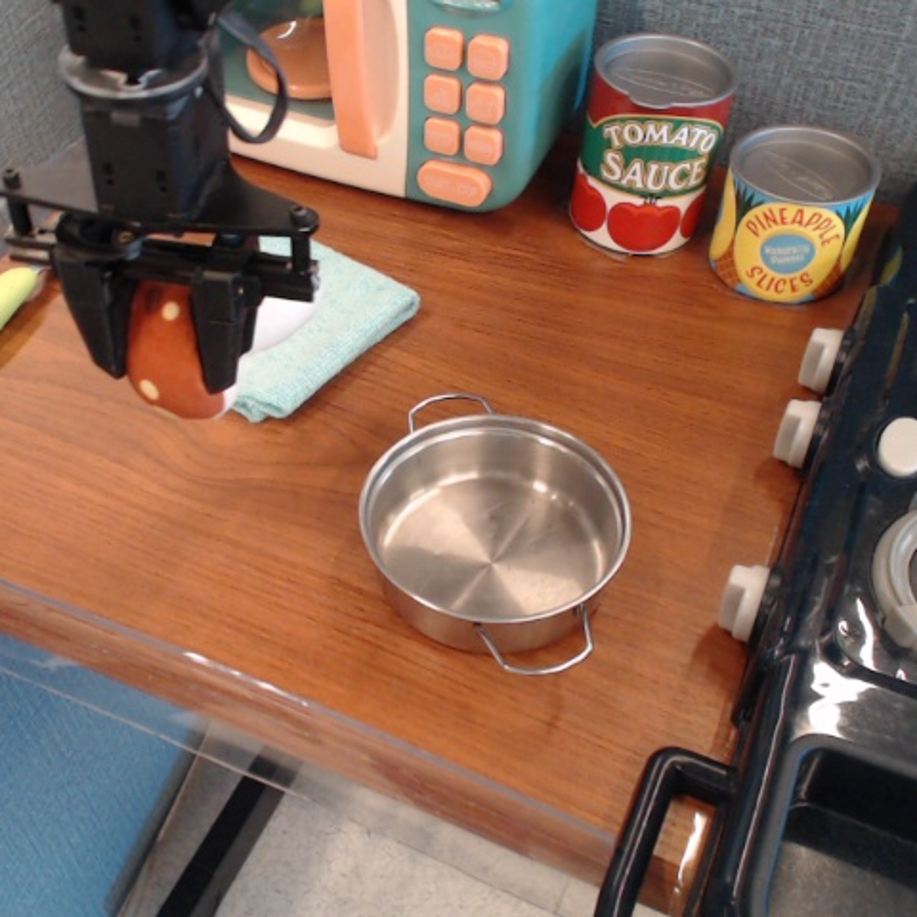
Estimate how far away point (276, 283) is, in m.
0.366
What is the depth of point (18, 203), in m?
0.365
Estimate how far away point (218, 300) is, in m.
0.363
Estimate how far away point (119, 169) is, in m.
0.339
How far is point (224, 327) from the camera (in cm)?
37.0
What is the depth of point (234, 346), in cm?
37.6
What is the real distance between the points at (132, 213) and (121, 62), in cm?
4.8
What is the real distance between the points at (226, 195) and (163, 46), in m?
0.057
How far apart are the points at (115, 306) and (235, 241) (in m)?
0.052
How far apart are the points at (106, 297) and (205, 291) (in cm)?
3.8
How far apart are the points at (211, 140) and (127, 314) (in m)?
0.070
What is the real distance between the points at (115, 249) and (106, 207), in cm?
2.1
